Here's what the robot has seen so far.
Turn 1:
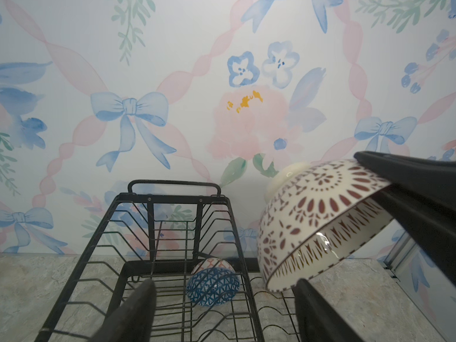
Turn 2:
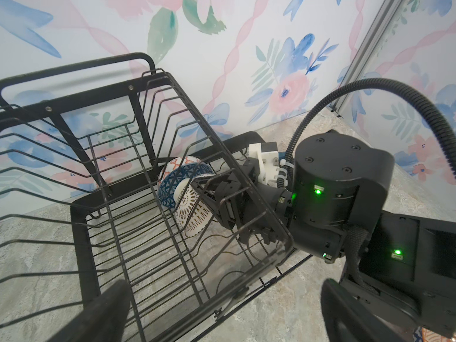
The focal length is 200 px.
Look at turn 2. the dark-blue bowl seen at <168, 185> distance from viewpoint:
14 in
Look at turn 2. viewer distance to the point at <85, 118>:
14 in
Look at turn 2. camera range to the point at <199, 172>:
14 in
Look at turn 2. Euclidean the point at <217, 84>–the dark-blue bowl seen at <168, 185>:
9 in
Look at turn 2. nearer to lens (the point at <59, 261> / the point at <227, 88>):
The point at <59, 261>
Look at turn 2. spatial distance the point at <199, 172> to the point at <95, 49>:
9 in
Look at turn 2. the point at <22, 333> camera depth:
11 in
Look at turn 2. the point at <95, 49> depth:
12 in
